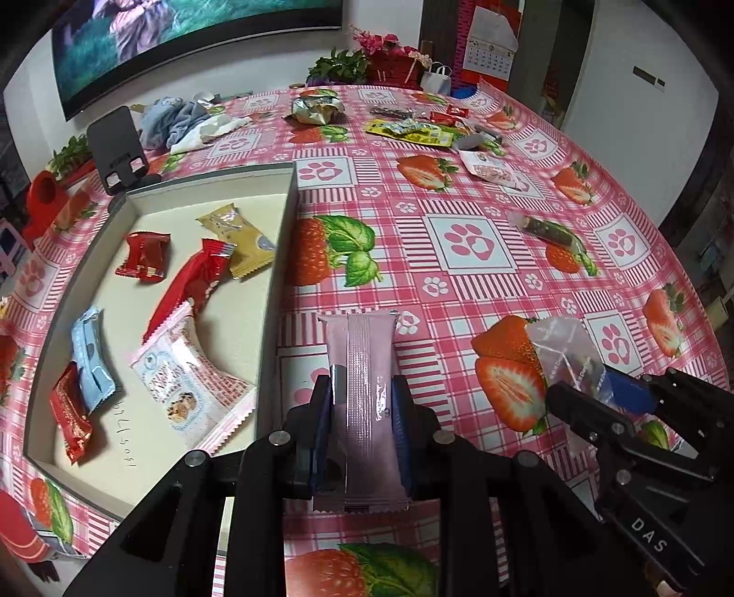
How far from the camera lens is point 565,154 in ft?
0.983

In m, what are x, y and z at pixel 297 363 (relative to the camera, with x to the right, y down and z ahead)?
(-0.036, 0.028, 0.157)

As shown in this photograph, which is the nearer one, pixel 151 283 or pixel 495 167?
pixel 151 283

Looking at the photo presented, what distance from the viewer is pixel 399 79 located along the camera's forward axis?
1091mm

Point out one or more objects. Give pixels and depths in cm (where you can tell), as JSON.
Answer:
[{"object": "tray", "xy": [287, 257]}, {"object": "pink bar", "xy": [363, 368], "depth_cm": 11.6}]

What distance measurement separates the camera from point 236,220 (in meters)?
0.196

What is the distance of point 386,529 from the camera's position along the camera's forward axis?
0.109 meters

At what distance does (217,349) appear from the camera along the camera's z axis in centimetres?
15.3

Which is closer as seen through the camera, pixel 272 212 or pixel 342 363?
pixel 342 363

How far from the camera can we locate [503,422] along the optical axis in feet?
0.463

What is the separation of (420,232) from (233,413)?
18.7cm

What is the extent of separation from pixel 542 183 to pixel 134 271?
0.470 meters

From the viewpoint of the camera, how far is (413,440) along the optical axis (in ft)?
0.249

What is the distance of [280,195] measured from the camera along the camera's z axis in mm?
237

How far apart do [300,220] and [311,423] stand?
18.2 centimetres

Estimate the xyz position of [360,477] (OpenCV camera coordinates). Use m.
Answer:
(0.000, 0.062, 0.094)

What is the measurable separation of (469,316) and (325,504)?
0.143m

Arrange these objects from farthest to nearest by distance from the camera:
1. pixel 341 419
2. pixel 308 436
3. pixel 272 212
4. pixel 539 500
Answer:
pixel 272 212
pixel 341 419
pixel 308 436
pixel 539 500
